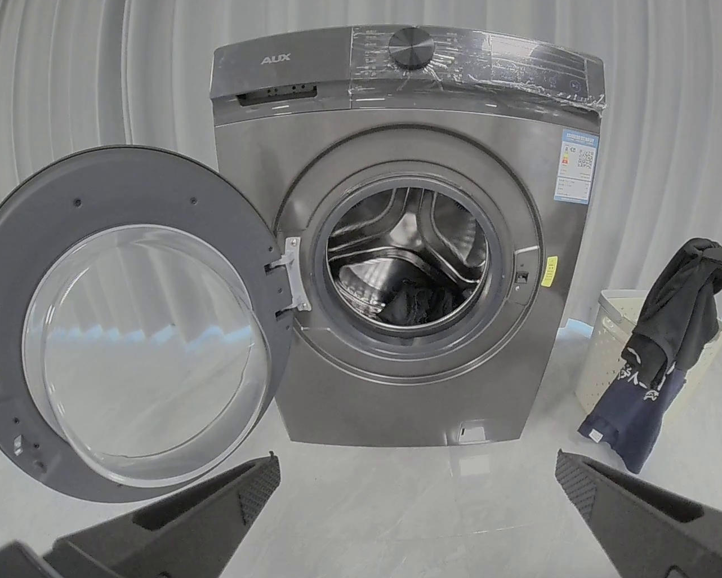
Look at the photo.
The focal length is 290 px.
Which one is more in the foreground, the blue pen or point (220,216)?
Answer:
not in this picture
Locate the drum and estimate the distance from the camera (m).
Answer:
(412,265), 0.758 metres
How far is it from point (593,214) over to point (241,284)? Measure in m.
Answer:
about 1.147 metres
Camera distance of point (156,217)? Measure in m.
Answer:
about 0.295 metres
